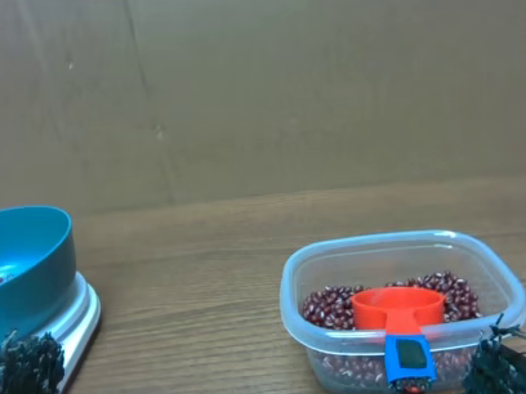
- Are the gripper fingertips closer than 0.08 metres to the orange scoop near (391, 316)?
= no
- How much reach is still needed along the approach axis to get level with the bowl near (9, 245), in metres? Leave out the unit.
= 0.296
- Where does the bowl near (9, 245) sit laterally compared with the fingertips, in metres?
= 0.267 left
